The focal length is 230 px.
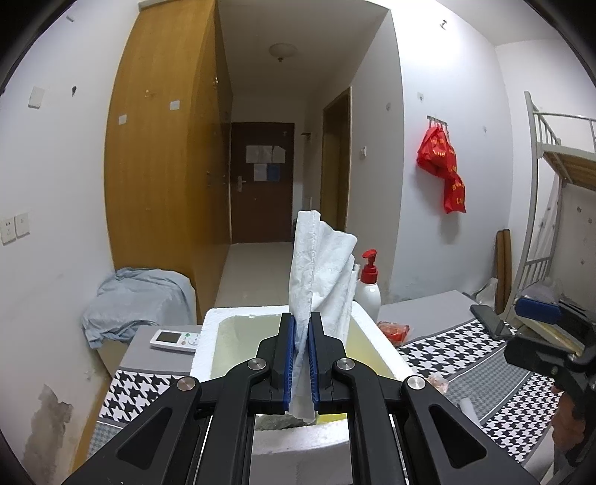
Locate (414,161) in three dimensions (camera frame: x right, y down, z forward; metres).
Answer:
(0.733, -0.623, 1.235)

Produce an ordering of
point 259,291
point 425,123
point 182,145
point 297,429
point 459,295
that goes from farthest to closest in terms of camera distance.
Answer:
point 259,291 > point 425,123 > point 182,145 > point 459,295 > point 297,429

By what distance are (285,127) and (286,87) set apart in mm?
714

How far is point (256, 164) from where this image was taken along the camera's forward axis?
349.6 centimetres

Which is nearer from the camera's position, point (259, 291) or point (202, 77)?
point (202, 77)

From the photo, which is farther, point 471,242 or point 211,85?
point 471,242

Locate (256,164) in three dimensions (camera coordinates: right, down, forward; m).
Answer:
(-0.717, -1.556, 3.494)

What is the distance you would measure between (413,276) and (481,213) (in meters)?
0.91

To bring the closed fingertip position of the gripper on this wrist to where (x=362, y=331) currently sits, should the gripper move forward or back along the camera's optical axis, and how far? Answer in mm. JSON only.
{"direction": "forward", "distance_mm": 89}

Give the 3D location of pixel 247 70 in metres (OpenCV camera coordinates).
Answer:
(-0.671, -2.446, 2.159)

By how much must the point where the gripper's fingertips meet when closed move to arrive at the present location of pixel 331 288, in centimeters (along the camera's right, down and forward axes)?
(2.0, -1.7, 0.7)

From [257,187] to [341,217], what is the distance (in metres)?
1.82

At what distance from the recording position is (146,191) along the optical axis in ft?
3.50

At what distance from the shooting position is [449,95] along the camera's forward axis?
110.7 centimetres

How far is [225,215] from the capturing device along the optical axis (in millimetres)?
3107

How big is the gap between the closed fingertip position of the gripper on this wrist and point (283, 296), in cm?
209.3

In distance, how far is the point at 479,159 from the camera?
1.33 m

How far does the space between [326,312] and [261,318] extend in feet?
0.41

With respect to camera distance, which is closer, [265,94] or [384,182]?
[384,182]

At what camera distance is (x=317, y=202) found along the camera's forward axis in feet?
9.81

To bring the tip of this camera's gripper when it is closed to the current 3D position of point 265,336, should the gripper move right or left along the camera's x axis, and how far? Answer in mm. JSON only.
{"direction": "left", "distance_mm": 39}

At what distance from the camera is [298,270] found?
129 mm

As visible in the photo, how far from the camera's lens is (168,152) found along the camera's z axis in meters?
1.03

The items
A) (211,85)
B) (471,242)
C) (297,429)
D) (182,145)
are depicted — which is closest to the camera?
(297,429)

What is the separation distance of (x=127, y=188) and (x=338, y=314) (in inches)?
56.63

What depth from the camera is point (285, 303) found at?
2.06m

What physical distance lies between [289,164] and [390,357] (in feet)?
12.53
